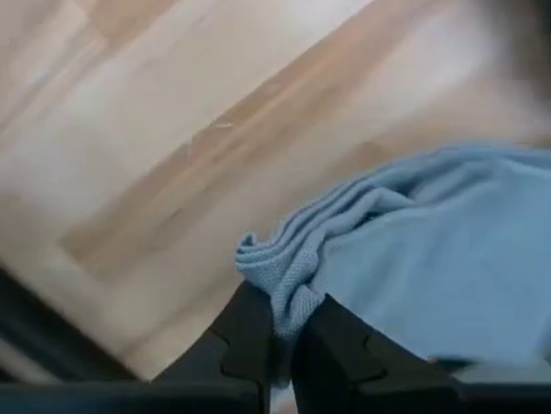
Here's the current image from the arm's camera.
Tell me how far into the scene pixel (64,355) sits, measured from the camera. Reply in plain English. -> Approximately 22.8 cm.
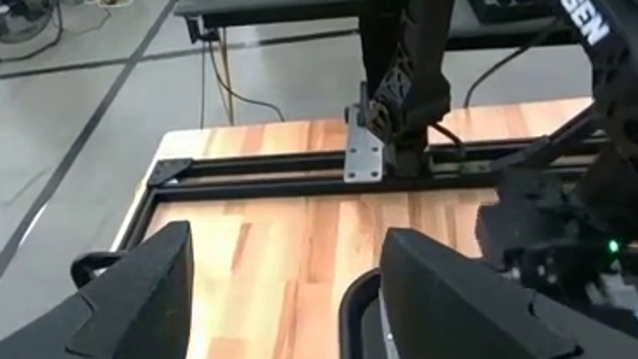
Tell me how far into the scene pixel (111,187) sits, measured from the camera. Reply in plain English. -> Approximately 231.4 cm.
